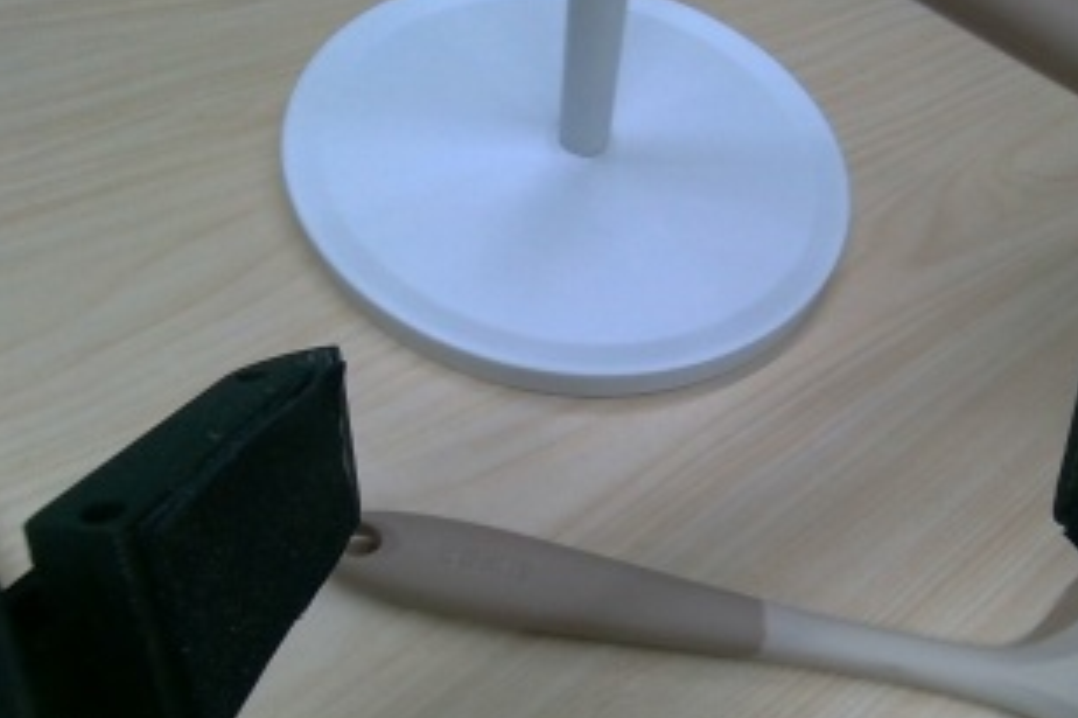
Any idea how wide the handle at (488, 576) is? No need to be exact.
21 millimeters
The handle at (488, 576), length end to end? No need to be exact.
106 millimeters
